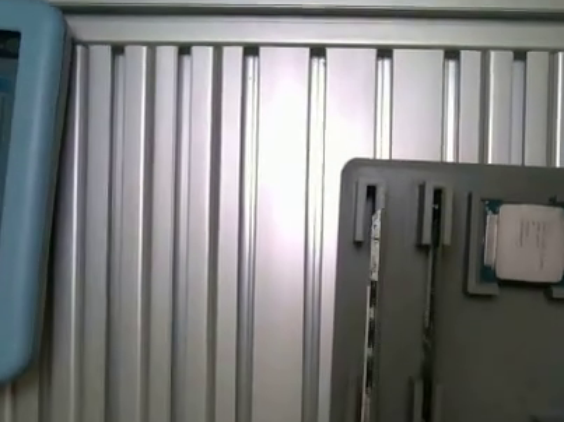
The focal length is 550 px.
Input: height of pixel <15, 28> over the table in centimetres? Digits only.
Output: 3.4
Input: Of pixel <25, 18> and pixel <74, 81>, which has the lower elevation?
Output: pixel <74, 81>
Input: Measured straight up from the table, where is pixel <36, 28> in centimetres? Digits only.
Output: 3.4
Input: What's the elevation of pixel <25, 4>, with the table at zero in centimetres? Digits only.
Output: 3.4
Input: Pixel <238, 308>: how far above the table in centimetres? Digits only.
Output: 0.0
